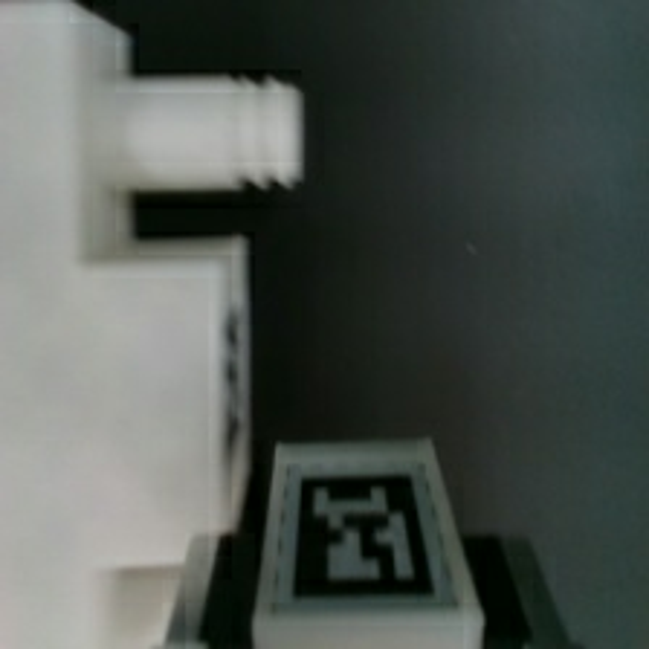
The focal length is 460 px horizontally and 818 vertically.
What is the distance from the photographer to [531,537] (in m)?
0.14

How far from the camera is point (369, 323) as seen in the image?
0.437 feet

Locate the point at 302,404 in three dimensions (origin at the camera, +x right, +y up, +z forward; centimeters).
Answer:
(-0.8, -1.4, 13.5)

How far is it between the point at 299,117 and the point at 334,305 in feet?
0.10

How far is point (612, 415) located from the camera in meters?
0.14

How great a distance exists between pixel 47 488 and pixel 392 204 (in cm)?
9.4

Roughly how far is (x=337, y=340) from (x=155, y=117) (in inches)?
2.32

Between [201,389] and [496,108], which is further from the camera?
[496,108]

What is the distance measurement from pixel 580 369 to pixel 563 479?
0.78 inches

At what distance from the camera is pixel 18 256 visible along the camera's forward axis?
0.10 metres

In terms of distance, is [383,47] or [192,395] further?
[383,47]

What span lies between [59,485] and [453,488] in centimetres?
10.5

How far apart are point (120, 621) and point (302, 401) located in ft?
0.19

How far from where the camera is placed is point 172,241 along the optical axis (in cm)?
12.9

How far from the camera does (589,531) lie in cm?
14.2

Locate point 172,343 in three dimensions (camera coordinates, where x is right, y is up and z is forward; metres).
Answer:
(-0.034, -0.003, 0.101)

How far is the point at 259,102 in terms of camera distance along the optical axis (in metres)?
0.11

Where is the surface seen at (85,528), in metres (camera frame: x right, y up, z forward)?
(-0.055, -0.027, 0.104)

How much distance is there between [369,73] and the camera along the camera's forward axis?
0.414 feet

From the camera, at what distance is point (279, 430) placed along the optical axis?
13.6 cm

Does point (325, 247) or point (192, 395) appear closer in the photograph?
point (192, 395)
